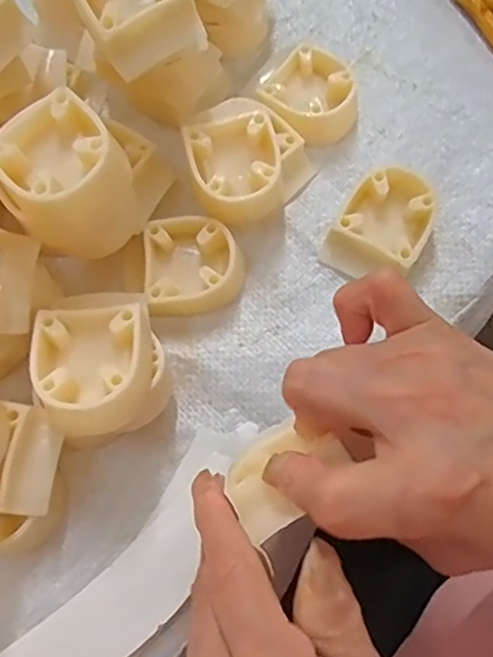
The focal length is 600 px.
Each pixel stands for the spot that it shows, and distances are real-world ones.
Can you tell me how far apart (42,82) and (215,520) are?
0.25 meters

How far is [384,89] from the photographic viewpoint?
13.83 inches

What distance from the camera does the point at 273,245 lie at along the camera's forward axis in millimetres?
325

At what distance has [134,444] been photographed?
0.30 metres

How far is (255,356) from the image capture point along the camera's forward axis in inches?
12.00

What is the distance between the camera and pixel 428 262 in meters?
0.32

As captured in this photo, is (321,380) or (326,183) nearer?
(321,380)

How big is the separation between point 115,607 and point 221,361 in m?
0.12

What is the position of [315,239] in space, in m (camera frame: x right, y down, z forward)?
(0.037, -0.048, 0.324)

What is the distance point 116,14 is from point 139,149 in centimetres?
6.6

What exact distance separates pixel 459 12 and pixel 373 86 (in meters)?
0.07

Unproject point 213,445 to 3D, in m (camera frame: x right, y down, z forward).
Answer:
(-0.016, 0.056, 0.293)

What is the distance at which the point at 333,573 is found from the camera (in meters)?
0.18

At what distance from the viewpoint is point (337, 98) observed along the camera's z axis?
1.100ft

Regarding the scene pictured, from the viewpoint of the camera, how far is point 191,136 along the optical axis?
0.995ft

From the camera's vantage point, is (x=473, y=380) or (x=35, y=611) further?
(x=35, y=611)

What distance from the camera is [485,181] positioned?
1.082 feet

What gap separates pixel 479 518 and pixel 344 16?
0.31 m

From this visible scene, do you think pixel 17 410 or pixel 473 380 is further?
pixel 17 410

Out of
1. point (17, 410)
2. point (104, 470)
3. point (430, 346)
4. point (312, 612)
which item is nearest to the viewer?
point (312, 612)

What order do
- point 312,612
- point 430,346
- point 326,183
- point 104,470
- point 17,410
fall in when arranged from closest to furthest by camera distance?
1. point 312,612
2. point 430,346
3. point 17,410
4. point 104,470
5. point 326,183

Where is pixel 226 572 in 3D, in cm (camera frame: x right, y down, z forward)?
(-0.6, 7.5, 18.8)

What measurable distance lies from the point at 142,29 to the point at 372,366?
0.591ft
